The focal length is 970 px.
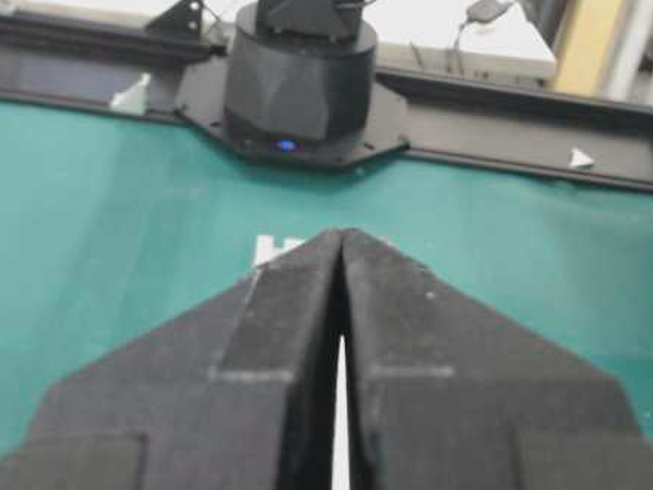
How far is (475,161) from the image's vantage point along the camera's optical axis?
84.5 centimetres

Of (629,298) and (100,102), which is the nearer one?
(629,298)

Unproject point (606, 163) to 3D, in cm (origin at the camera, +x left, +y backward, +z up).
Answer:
(-26.1, -89.8, 7.7)

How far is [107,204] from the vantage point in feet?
2.284

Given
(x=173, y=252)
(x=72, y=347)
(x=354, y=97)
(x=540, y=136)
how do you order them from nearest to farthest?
(x=72, y=347), (x=173, y=252), (x=354, y=97), (x=540, y=136)

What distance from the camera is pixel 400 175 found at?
808 millimetres

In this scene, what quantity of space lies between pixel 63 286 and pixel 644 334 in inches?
15.40

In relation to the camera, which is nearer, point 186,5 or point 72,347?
point 72,347

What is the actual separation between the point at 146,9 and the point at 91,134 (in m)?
0.313

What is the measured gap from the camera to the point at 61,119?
790mm

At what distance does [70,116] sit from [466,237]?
0.338 m

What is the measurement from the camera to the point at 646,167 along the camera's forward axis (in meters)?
0.902

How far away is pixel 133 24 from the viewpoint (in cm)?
103.5

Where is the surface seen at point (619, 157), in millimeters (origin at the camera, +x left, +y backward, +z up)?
(-280, -916, 84)

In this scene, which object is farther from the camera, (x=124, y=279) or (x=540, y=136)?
(x=540, y=136)

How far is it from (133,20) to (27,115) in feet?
0.941

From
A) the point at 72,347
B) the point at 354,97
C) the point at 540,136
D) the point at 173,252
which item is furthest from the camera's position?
the point at 540,136

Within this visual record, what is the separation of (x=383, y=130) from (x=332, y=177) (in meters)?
0.081

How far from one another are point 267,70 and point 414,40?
386mm

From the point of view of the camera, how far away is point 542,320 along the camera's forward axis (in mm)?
662

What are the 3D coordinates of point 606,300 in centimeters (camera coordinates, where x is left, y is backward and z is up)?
(-20.2, -69.6, -4.0)

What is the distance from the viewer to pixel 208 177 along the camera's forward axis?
75.1 cm

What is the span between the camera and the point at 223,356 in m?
0.090
